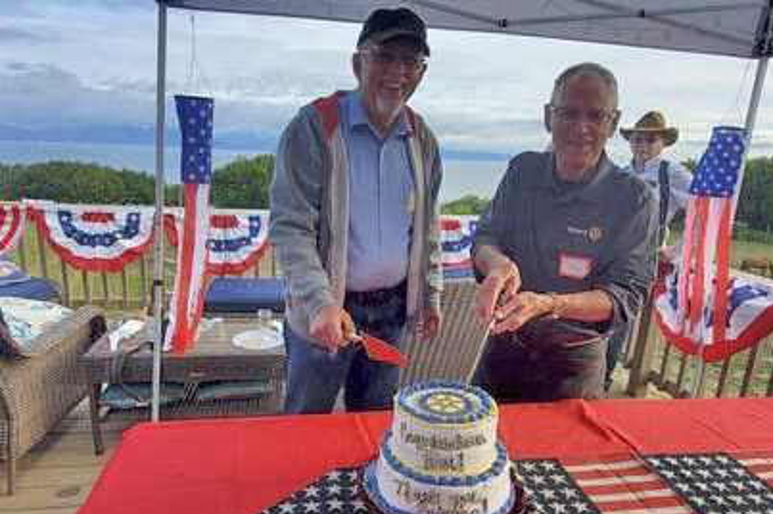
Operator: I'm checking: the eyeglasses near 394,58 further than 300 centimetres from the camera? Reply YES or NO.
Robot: NO.
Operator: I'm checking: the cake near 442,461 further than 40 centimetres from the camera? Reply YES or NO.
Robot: YES.
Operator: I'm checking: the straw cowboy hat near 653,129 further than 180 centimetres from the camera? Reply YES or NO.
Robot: YES.
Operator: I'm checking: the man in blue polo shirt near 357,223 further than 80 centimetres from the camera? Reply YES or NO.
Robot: YES.
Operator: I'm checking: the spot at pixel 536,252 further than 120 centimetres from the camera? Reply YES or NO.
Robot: YES.
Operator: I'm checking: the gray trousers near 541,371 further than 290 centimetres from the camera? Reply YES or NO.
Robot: NO.
